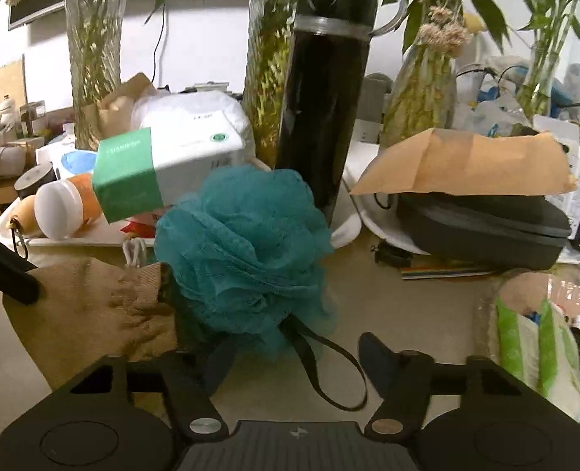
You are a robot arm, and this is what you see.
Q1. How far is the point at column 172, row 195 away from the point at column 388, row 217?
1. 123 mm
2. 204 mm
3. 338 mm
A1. 2.

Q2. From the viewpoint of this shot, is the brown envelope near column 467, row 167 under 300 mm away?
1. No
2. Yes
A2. 2.

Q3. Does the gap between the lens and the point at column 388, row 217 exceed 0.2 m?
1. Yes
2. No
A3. 1.

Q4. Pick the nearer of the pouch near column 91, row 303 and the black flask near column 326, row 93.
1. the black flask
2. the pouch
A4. 2.

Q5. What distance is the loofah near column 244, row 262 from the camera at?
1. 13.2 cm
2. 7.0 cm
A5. 1.

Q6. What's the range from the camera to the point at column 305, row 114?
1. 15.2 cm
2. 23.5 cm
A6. 2.

